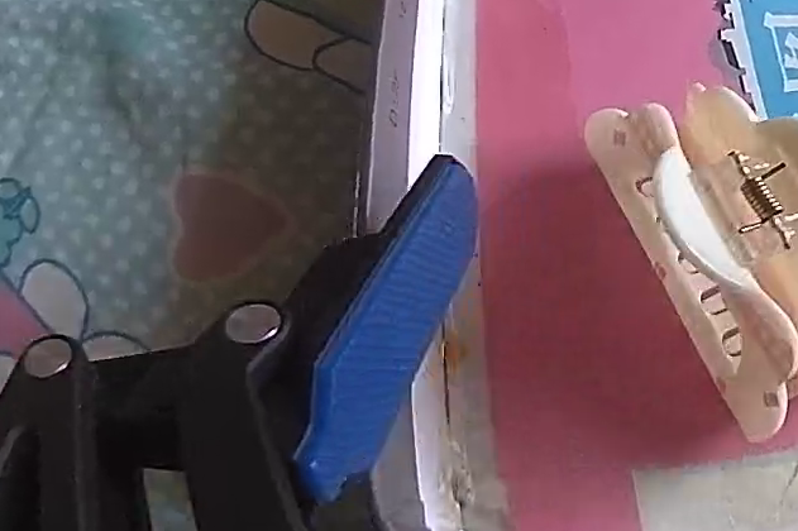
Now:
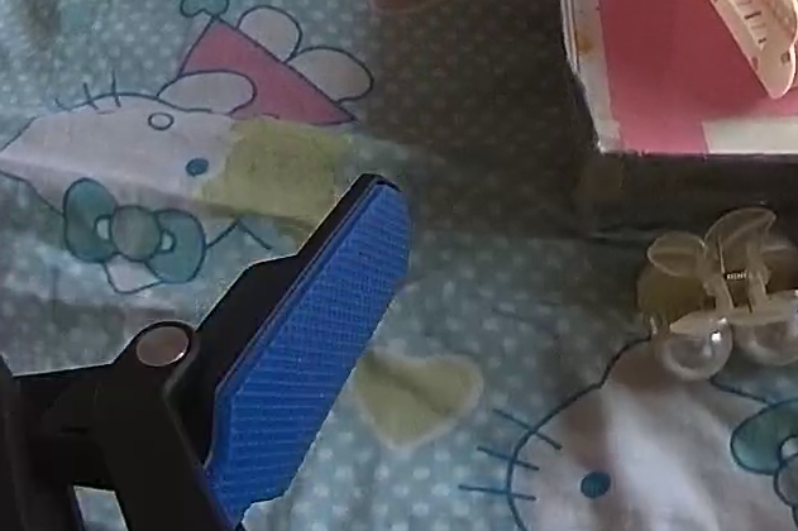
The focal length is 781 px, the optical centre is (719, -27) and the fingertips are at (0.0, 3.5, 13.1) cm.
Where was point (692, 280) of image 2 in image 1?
out of view
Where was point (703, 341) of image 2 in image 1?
out of view
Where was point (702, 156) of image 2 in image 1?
out of view
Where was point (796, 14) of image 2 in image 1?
[790, 342]
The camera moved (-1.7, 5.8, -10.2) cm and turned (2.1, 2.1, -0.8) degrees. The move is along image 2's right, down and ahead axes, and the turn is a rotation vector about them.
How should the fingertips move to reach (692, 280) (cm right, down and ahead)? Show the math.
Match in image 1: out of view, so can't triangulate
Estimated depth ≈ 17.9 cm
Right of the camera ≈ -0.6 cm
Down from the camera ≈ 7.4 cm
From the fingertips = (right, down, depth) − fingertips = (-0.6, 7.4, 17.9) − (0.0, 3.5, 13.1) = (-0.6, 3.9, 4.8) cm
Is that point where the fingertips would close? no
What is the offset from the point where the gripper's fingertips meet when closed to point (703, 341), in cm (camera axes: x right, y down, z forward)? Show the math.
Match in image 1: out of view, so can't triangulate
Estimated depth ≈ 16.9 cm
Right of the camera ≈ -0.4 cm
Down from the camera ≈ 8.7 cm
From the fingertips = (right, down, depth) − fingertips = (-0.4, 8.7, 16.9) − (0.0, 3.5, 13.1) = (-0.4, 5.2, 3.8) cm
Is that point where the fingertips would close? no
